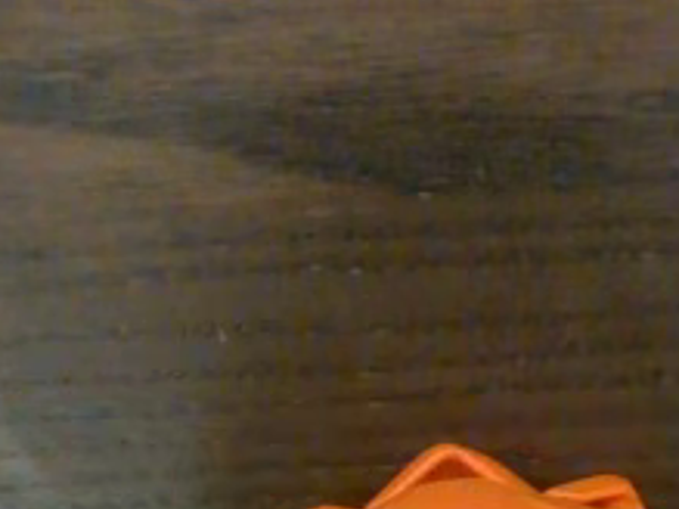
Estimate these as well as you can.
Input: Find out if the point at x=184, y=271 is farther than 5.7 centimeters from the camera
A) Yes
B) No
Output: A
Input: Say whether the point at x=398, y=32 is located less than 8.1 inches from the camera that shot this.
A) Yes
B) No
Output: A
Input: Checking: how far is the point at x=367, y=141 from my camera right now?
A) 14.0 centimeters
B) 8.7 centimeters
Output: B
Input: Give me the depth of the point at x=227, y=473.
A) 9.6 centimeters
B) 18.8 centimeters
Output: A
